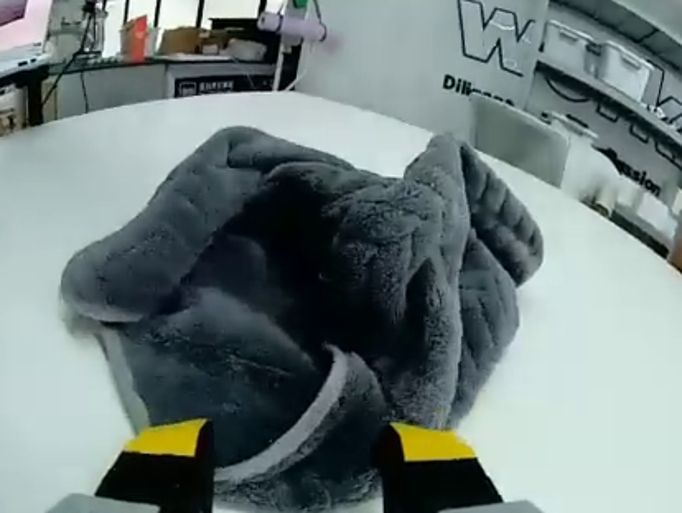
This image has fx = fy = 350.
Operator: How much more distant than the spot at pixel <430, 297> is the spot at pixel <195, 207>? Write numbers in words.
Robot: two centimetres
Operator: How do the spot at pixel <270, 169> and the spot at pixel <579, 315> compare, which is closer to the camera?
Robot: the spot at pixel <270, 169>
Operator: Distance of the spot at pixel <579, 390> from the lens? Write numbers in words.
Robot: nineteen centimetres
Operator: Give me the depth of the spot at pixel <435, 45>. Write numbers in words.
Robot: two hundred ten centimetres
